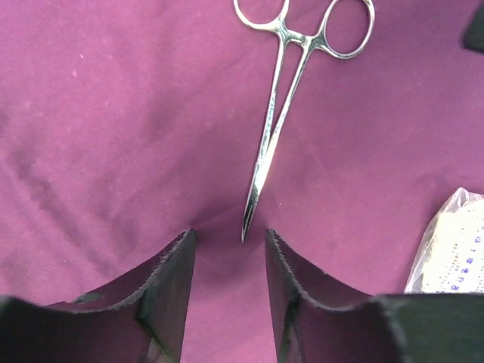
Determine if the end effector, advanced 7 cm along its pointing direction, would still be short of the cloth @ column 133, row 101. (Y/N)
Answer: N
For alignment with the cloth @ column 133, row 101, what lateral step should the arm take? Reply in plain English.
Answer: The sideways correction needed to align the end effector with the cloth @ column 133, row 101 is 4.1 cm to the left.
